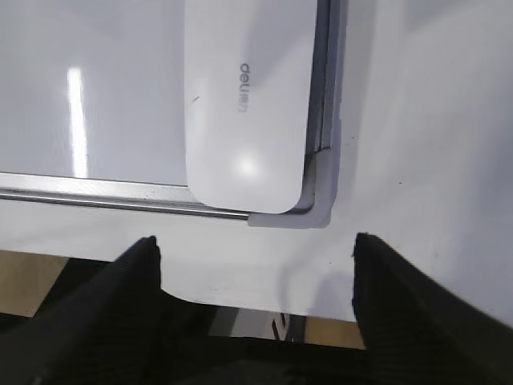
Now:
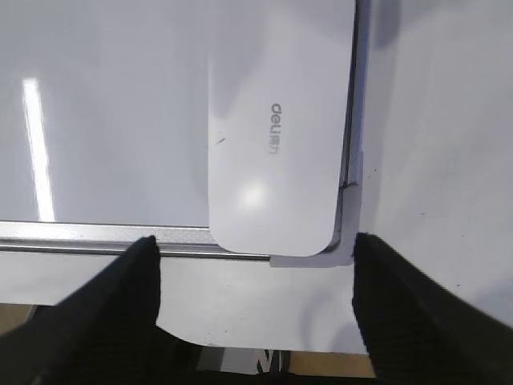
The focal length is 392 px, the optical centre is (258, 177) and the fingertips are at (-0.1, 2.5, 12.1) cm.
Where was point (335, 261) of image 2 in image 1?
[309, 222]
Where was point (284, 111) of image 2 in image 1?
[252, 70]
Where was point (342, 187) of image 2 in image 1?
[316, 151]
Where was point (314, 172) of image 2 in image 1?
[281, 129]
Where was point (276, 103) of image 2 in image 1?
[244, 62]
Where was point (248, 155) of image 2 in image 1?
[219, 113]
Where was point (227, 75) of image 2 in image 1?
[199, 37]
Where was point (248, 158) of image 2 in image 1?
[220, 116]
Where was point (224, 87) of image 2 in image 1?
[197, 47]
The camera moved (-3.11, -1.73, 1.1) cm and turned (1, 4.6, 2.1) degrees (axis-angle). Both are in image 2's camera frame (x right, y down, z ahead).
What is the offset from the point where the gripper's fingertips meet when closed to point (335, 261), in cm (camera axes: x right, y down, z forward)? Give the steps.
In image 1: (309, 222)
Lens distortion: small
Corrected for the turn = (309, 222) rotated by (-1, -4.6, -2.1) degrees = (279, 227)
Parallax in x = 279 - 335 = -56 px
Pixels from centre = 279 - 258 = 21 px
Depth = (focal length * move right - pixels from centre * move ahead) / parallax = (392 * (-3.11) - 21 * 1.1) / (-56) = (-1219.12 - 23.1) / (-56) = -1242.22 / (-56) = 22.2 cm
Right of the camera = (x - centre x) * depth / focal length = (335 - 258) * 22.2 / 392 = 4.4 cm
Down from the camera = (y - centre y) * depth / focal length = (261 - 177) * 22.2 / 392 = 4.8 cm
Offset = (right, down, depth) - fingertips = (4.4, 4.8, 22.2) - (-0.1, 2.5, 12.1) = (4.5, 2.3, 10.1) cm
Between the fingers? no
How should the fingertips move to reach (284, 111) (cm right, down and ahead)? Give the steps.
In image 1: (252, 70)
Lens distortion: small
Corrected for the turn = (252, 70) rotated by (-1, -4.6, -2.1) degrees = (217, 78)
Parallax in x = 217 - 284 = -67 px
Pixels from centre = 217 - 258 = -41 px
Depth = (focal length * move right - pixels from centre * move ahead) / parallax = (392 * (-3.11) - (-41) * 1.1) / (-67) = (-1219.12 - (-45.1)) / (-67) = -1174.02 / (-67) = 17.5 cm
Right of the camera = (x - centre x) * depth / focal length = (284 - 258) * 17.5 / 392 = 1.2 cm
Down from the camera = (y - centre y) * depth / focal length = (111 - 177) * 17.5 / 392 = -2.9 cm
Offset = (right, down, depth) - fingertips = (1.2, -2.9, 17.5) - (-0.1, 2.5, 12.1) = (1.3, -5.4, 5.4) cm
Between the fingers? no
